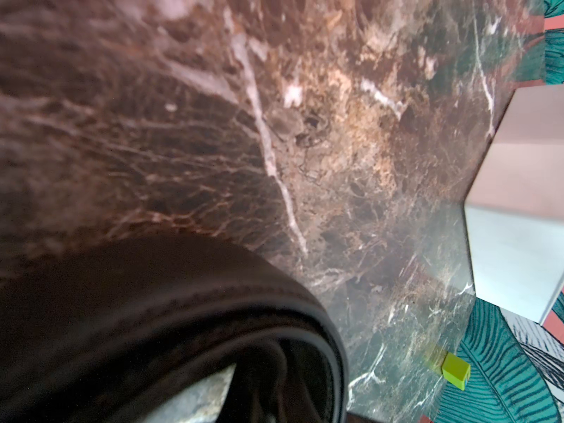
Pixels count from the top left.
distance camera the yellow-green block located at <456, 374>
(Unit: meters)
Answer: 0.396 meters, roughly.
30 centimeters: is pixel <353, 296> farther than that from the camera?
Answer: Nope
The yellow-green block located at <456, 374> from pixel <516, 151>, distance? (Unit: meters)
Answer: Roughly 0.326 meters in a straight line.
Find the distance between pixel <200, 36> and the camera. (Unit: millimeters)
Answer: That's 62 millimeters.
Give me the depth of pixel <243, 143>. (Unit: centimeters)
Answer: 7.5 centimeters.
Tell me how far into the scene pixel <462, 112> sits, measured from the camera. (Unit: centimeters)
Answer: About 20.2 centimeters.
